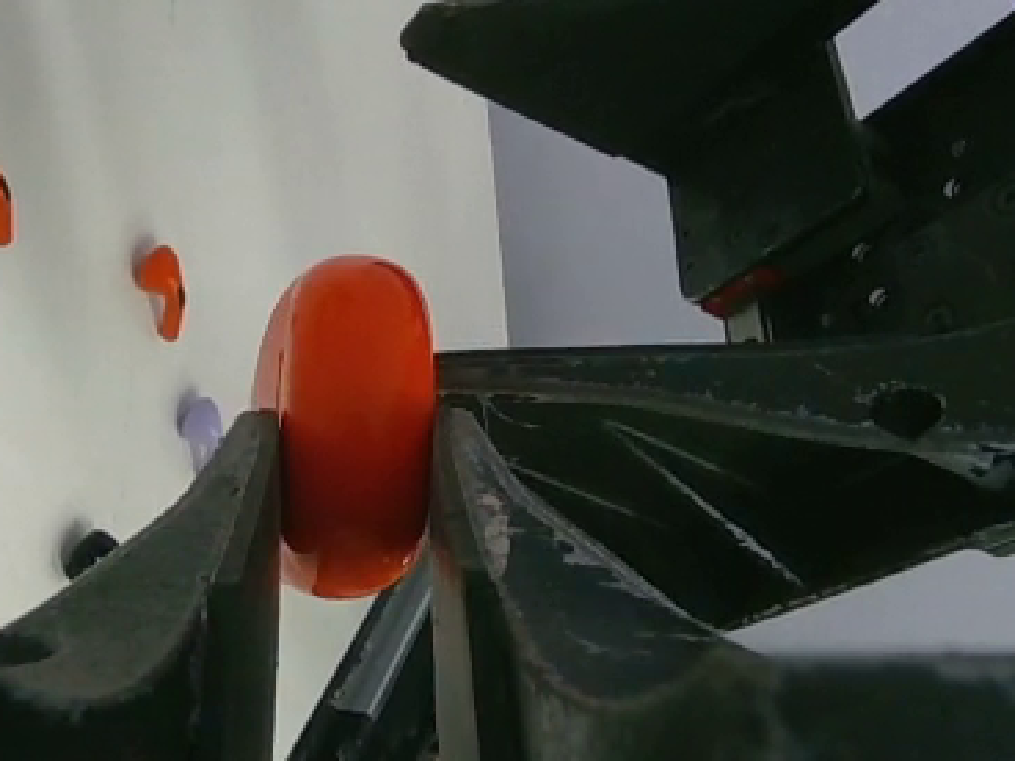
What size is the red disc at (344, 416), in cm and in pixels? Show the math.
True span ≈ 4.5 cm
Endpoints: (344, 257), (344, 596)
Apparent span = 596 - 257 = 339 px
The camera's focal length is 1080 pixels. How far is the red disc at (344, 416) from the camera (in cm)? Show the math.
Depth = focal length · true span / apparent span = 1080 · 4.5 / 339 = 14.3 cm
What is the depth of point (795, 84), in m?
0.235
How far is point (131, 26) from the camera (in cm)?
33.4
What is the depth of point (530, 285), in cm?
83.2
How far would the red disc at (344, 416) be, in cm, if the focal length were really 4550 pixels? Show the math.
Depth = focal length · true span / apparent span = 4550 · 4.5 / 339 = 60.4 cm
